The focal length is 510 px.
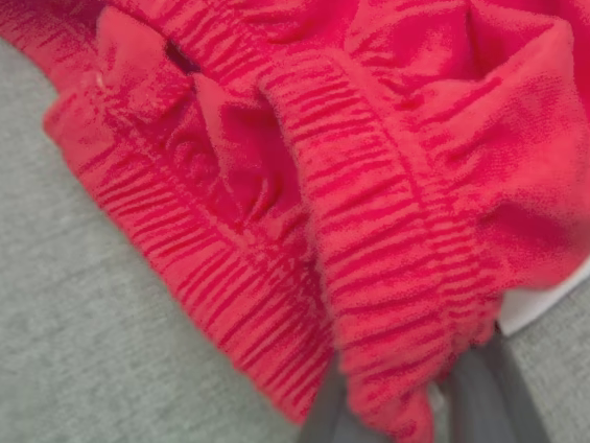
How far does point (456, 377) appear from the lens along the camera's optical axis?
2.78 inches

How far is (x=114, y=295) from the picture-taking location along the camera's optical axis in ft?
0.41

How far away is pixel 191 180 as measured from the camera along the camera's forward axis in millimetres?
128

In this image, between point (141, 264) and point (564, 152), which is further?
point (141, 264)

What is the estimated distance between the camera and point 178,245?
0.12 meters

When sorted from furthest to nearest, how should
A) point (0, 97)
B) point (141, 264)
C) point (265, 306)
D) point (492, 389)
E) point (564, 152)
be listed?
1. point (0, 97)
2. point (141, 264)
3. point (265, 306)
4. point (564, 152)
5. point (492, 389)

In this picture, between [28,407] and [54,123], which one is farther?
[54,123]

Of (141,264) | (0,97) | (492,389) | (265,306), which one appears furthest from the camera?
(0,97)

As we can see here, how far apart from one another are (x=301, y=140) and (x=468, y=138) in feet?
0.09

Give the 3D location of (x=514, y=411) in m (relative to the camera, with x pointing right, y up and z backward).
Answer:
(0.028, -0.025, -0.062)

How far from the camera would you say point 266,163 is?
11.4cm

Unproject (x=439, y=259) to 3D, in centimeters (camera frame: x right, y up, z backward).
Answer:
(2.1, -0.6, -7.5)

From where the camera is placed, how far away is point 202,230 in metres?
0.12

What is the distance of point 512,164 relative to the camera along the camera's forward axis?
0.09 m

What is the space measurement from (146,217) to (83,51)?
58 mm

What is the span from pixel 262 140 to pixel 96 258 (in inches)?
1.89

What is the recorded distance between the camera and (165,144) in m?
0.13

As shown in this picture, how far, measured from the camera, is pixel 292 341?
0.10m

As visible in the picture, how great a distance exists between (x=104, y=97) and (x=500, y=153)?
96mm

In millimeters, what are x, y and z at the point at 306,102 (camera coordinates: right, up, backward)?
(2, 20, -89)

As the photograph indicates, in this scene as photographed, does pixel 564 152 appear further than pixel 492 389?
Yes

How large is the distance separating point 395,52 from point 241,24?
0.04m
